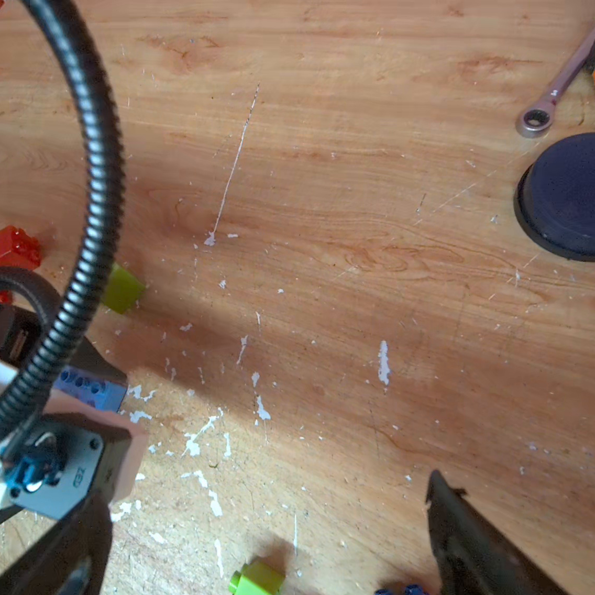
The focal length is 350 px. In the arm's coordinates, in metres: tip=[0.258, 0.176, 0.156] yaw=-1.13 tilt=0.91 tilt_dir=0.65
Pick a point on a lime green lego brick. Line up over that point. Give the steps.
Lime green lego brick: at (256, 583)
Where the gripper would land: (329, 488)
Offset right in the image ≈ -0.040 m
Offset up in the image ≈ -0.045 m
Image right, in the arm's axes = (cos(yaw), sin(yaw)) = (cos(-1.13), sin(-1.13)) = (0.427, -0.904)
Image up, in the arm's axes = (-sin(yaw), cos(yaw)) = (0.904, 0.427)
Move = offset right * image right + offset up * image up = -0.040 * (0.427, -0.904) + (-0.045) * (0.904, 0.427) = (-0.058, 0.017) m
New position = tip + move = (0.258, 0.176) + (-0.058, 0.017) = (0.200, 0.193) m
Distance to move = sqrt((-0.058)^2 + 0.017^2) = 0.060 m
Lined up already (within 0.02 m)? 0.060 >= 0.02, so no
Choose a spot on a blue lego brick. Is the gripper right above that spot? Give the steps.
Blue lego brick: at (96, 391)
Where the gripper would land: (329, 488)
Offset right in the image ≈ -0.086 m
Offset up in the image ≈ 0.037 m
Image right, in the arm's axes = (cos(yaw), sin(yaw)) = (cos(-1.13), sin(-1.13)) = (0.427, -0.904)
Image up, in the arm's axes = (-sin(yaw), cos(yaw)) = (0.904, 0.427)
Move = offset right * image right + offset up * image up = -0.086 * (0.427, -0.904) + 0.037 * (0.904, 0.427) = (-0.003, 0.094) m
New position = tip + move = (0.258, 0.176) + (-0.003, 0.094) = (0.255, 0.270) m
Distance to move = sqrt((-0.003)^2 + 0.094^2) = 0.094 m
Lined up (within 0.02 m)? 0.094 >= 0.02, so no
